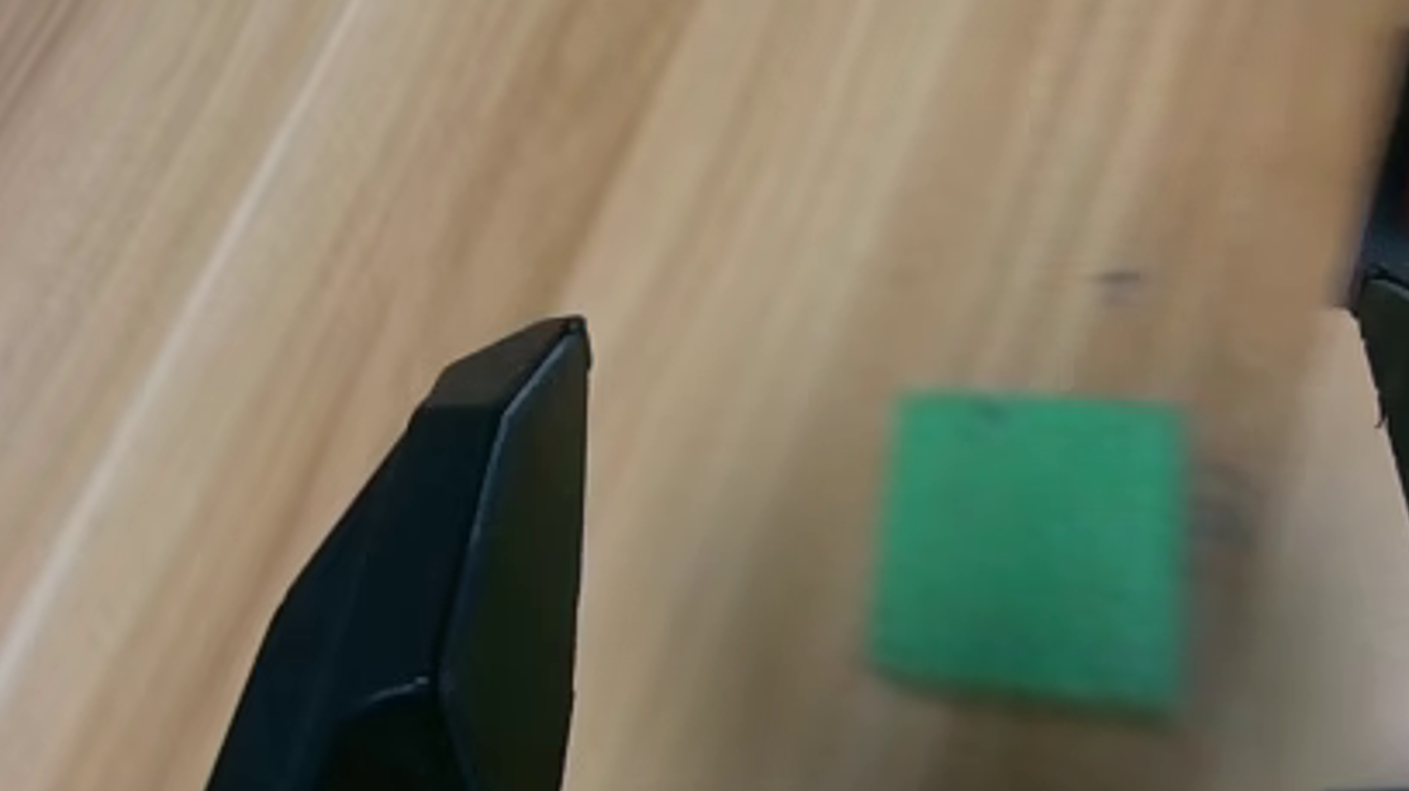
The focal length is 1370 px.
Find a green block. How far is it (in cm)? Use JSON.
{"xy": [1034, 554], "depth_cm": 22.4}
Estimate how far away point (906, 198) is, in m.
0.26
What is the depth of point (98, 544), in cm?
27.4
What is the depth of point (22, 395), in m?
0.29
